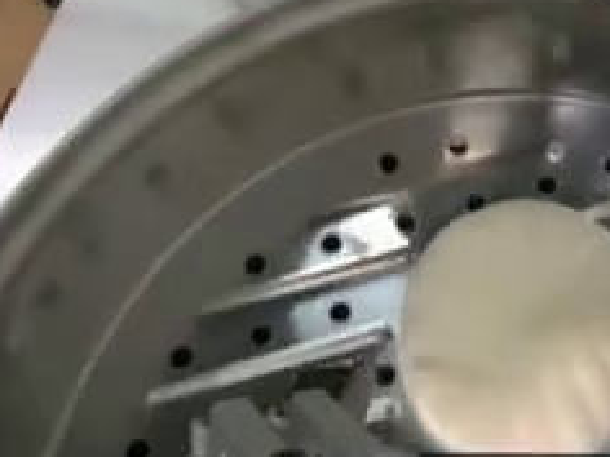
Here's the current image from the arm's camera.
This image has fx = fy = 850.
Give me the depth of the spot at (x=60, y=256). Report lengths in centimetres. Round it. That's 23 centimetres.
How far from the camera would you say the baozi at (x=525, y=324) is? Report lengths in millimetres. Maybe 227 millimetres.
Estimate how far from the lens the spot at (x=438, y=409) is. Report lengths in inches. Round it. Estimated at 9 inches.
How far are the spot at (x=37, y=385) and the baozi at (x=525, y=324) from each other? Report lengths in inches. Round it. Around 5 inches.
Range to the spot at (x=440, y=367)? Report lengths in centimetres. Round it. Maybe 23 centimetres.
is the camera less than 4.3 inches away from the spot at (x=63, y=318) No
